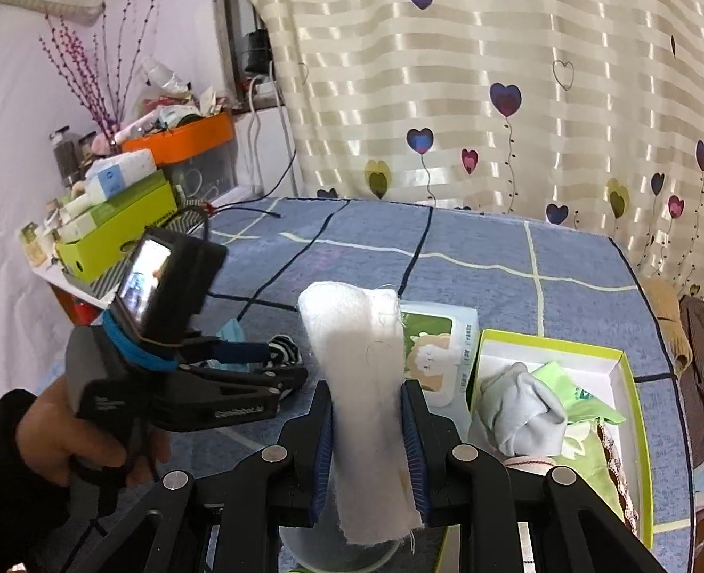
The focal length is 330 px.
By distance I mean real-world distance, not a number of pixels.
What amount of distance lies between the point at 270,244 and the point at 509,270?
14.13 inches

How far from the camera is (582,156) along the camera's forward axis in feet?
1.481

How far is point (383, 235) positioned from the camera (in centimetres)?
49.9

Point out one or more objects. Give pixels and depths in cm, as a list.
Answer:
- grey cloth (521, 413): 18.0 cm
- folded white cloth (361, 359): 11.3 cm
- green-rimmed box (553, 343): 25.7 cm
- striped cloth (286, 351): 29.5 cm
- orange-lidded bin (191, 141): 61.9 cm
- wipes pack (436, 349): 22.2 cm

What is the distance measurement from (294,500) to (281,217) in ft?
1.877

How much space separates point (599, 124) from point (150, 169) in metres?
0.883

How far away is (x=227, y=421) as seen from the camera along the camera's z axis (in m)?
0.169

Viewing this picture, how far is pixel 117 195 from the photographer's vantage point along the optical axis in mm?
519

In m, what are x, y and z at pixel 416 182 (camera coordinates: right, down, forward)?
(0.116, -0.191, 0.569)

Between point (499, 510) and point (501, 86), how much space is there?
2.076 ft

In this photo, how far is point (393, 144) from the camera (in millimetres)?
549

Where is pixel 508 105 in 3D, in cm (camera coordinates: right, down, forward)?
(28.0, -33.5, 48.5)

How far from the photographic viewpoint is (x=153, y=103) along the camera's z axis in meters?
0.608

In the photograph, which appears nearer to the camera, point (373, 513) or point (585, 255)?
point (373, 513)

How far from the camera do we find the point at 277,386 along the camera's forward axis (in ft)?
0.747

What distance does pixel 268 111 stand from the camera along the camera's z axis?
69.5 cm

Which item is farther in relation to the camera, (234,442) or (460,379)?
(234,442)

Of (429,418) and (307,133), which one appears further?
(307,133)
